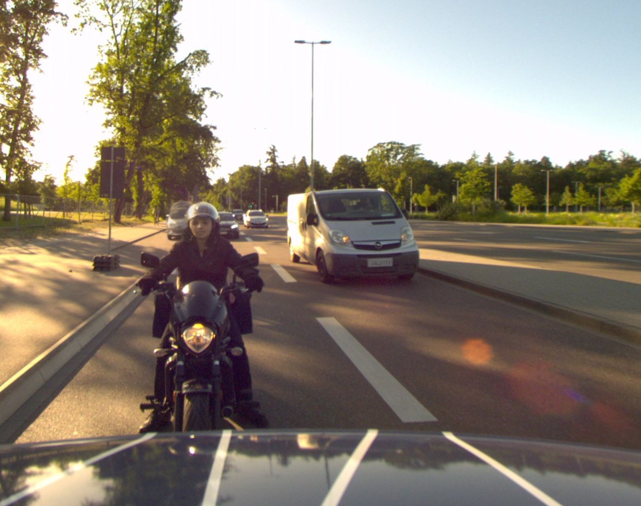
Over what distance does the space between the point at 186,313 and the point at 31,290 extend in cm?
611

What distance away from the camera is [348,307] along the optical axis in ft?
24.9

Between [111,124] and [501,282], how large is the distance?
34.1 meters

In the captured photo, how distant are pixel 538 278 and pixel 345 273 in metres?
3.89

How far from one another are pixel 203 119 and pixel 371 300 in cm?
4175

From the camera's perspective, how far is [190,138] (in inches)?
1839

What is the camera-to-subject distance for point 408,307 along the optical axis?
7.60m

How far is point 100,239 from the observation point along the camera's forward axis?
18.6 meters

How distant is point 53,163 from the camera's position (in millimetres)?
26525

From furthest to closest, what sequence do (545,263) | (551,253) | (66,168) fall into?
1. (66,168)
2. (551,253)
3. (545,263)

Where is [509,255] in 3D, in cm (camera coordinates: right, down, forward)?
(577, 0, 1545)

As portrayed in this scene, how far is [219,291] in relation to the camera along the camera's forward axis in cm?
314

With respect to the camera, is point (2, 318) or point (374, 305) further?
point (374, 305)

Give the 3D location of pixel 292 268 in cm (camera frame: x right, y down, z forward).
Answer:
(-87, 41, 1220)

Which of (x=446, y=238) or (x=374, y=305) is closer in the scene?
(x=374, y=305)

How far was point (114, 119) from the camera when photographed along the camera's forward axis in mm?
33667

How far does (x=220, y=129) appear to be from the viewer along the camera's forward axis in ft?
149

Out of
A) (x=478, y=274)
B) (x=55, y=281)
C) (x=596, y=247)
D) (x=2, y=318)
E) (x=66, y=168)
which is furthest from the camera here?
(x=66, y=168)

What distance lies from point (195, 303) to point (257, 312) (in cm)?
58

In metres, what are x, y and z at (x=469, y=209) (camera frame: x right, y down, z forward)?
(14.91, -4.83, 49.66)

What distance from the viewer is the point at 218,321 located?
2723mm

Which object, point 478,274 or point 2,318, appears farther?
point 478,274

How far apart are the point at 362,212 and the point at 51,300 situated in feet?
22.8
